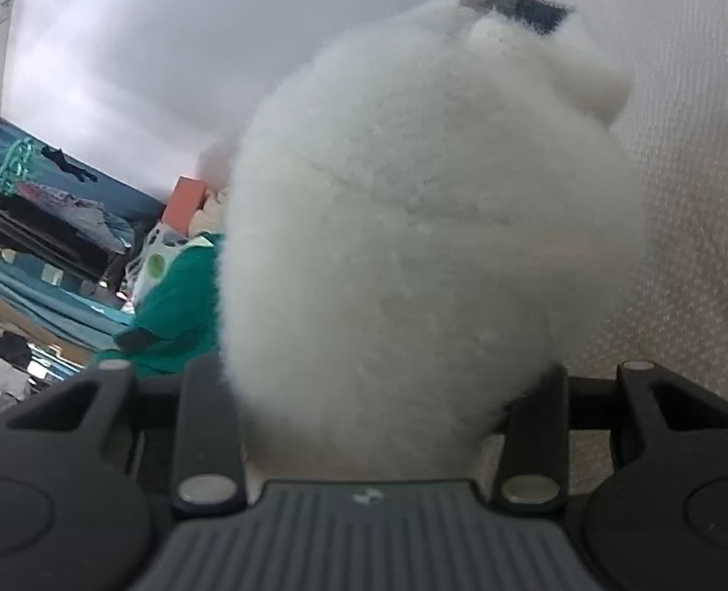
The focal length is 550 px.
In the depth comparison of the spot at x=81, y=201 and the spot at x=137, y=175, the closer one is the spot at x=81, y=201.
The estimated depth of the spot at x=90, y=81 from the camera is 1.91 m.
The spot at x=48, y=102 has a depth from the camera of 2.01 m.
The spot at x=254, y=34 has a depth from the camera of 1.69 m.
